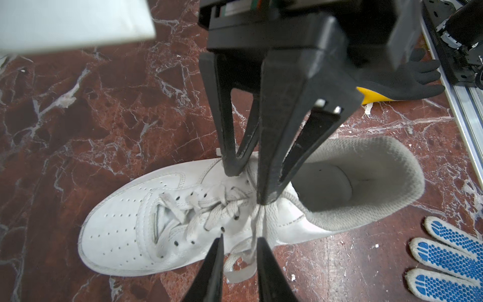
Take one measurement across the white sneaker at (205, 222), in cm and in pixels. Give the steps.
Real size ≈ 26.9 cm
Opposite edges: (78, 244), (423, 187)
Apparent size = √((423 − 78)² + (244 − 187)²) = 350 px
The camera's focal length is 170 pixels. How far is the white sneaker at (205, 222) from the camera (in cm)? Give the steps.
Depth = focal length × real size ÷ apparent size = 170 × 26.9 ÷ 350 = 13.1 cm
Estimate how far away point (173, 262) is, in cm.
13.9
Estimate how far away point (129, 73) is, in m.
0.257
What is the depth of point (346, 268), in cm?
20.2
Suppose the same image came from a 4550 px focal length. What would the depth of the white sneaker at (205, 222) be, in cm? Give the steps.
Depth = focal length × real size ÷ apparent size = 4550 × 26.9 ÷ 350 = 349.7 cm
